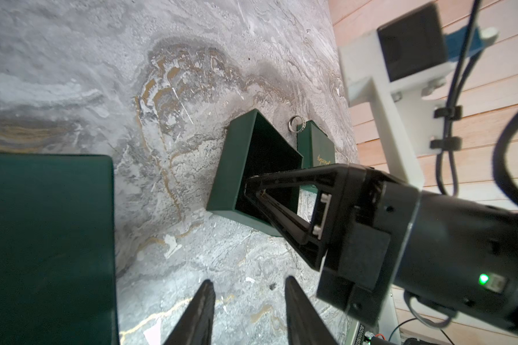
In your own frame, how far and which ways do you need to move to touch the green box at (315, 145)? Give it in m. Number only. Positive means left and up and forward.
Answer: (-0.088, 0.005, 0.187)
